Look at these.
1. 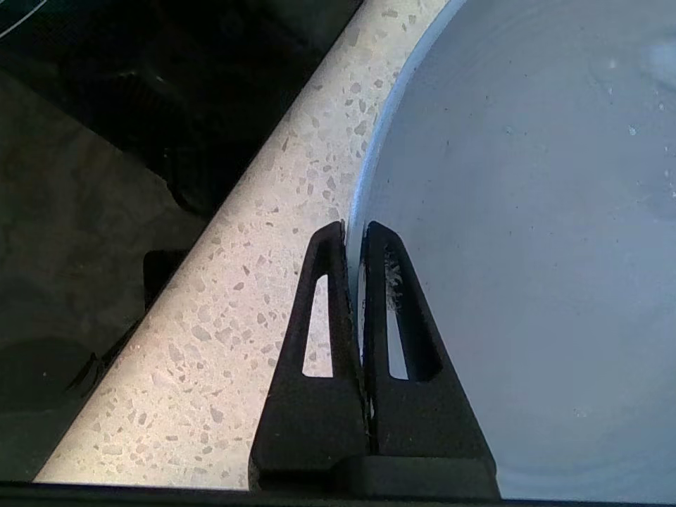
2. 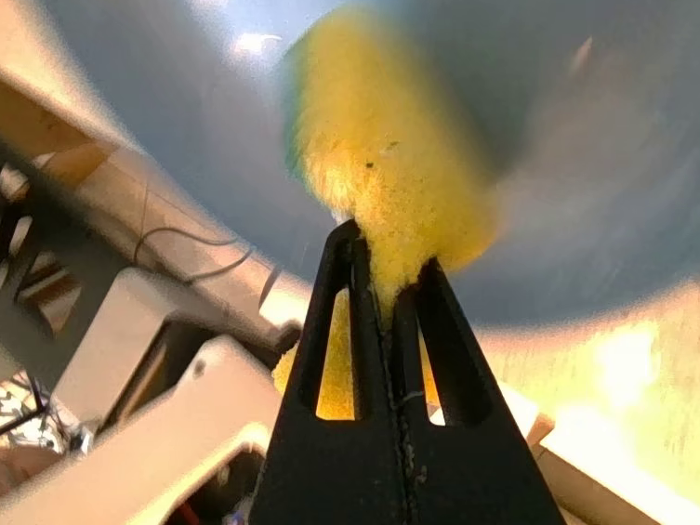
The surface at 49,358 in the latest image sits 48 cm from the camera.
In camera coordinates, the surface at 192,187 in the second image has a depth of 20 cm.
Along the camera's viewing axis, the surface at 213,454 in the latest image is 34 cm out.
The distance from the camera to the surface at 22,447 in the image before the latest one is 13 cm.
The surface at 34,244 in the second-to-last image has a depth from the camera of 14 cm.
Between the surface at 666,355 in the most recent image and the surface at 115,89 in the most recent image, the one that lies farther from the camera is the surface at 666,355 in the most recent image.
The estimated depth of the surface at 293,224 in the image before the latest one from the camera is 14 cm.
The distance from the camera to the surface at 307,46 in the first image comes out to 14 cm.
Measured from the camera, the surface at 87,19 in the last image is 18 cm away.
